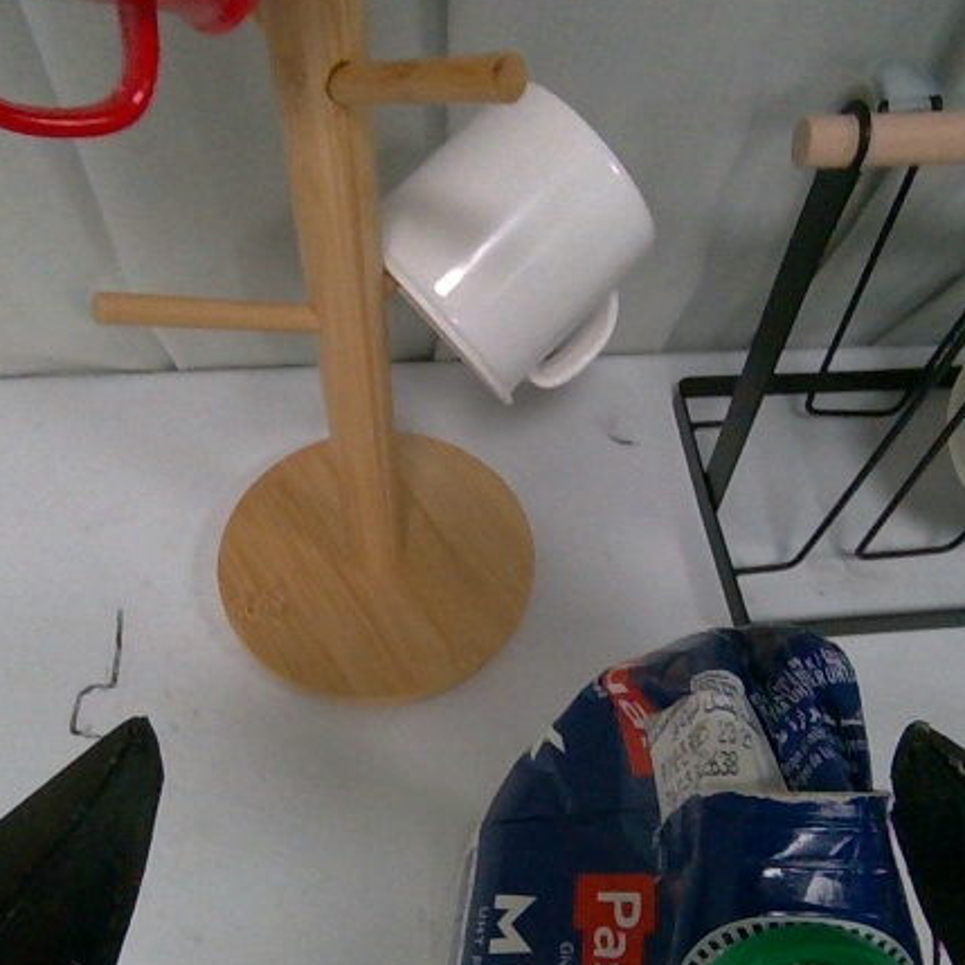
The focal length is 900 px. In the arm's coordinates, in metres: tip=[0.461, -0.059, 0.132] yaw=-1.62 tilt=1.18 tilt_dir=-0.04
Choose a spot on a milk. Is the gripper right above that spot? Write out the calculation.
Milk: pixel (698, 889)
Spot straight below the gripper: (463, 947)
Gap right in the picture ≈ 0.024 m
Gap up in the picture ≈ -0.013 m (as if seen from straight overhead; perspective puts the point's pixel above the landing spot)
Picture right, in the arm's axes = (cos(yaw), sin(yaw)) = (cos(-1.62), sin(-1.62)) = (-0.049, -0.999)
Picture up, in the arm's axes = (-sin(yaw), cos(yaw)) = (0.999, -0.049)
Move = gap right × picture right + gap up × picture up = 0.024 × (-0.049, -0.999) + (-0.013) × (0.999, -0.049) = (-0.014, -0.023) m
Goal = tip + move = (0.461, -0.059) + (-0.014, -0.023) = (0.447, -0.082) m
Distance to move = √((-0.014)² + (-0.023)²) = 0.027 m
Lined up (within 0.02 m)? 0.027 ≥ 0.02, so no
